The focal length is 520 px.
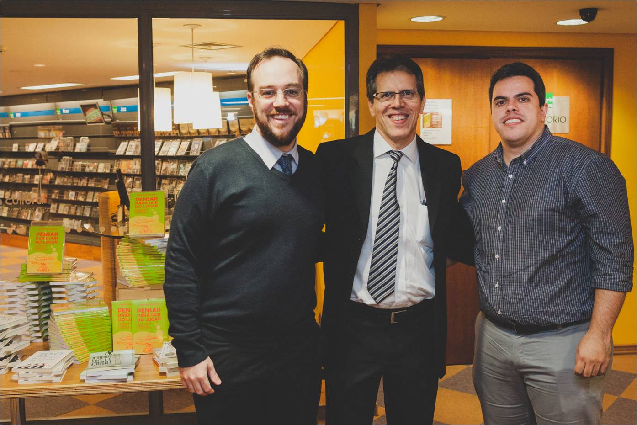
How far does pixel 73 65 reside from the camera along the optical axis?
5.58m

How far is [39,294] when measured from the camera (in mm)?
2678

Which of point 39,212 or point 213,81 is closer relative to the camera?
point 213,81

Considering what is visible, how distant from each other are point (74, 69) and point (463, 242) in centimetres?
538

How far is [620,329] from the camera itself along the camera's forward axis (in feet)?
14.8

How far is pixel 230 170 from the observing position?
180 centimetres

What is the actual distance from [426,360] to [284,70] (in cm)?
125

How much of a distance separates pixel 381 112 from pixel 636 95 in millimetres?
3375

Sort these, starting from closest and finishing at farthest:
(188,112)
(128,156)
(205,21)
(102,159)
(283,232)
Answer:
1. (283,232)
2. (205,21)
3. (188,112)
4. (128,156)
5. (102,159)

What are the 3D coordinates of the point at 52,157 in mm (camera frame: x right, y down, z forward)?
(-5294, -1097, 10281)

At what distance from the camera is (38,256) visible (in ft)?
8.68

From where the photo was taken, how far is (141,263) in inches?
107

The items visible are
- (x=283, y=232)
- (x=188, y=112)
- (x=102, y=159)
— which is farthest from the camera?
(x=102, y=159)

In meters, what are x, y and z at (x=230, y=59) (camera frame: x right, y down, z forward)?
(-0.70, -1.21, 4.08)

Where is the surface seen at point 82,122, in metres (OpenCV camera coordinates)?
(-4.43, -1.69, 9.70)

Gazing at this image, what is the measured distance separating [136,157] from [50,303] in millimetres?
1612

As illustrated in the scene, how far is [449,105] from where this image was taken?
4.25 metres

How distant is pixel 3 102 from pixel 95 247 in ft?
31.7

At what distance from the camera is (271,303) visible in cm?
181

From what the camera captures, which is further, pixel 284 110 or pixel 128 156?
pixel 128 156

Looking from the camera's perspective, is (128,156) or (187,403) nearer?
(187,403)

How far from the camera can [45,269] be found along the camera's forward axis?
264 cm

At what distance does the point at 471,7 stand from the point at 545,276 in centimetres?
217
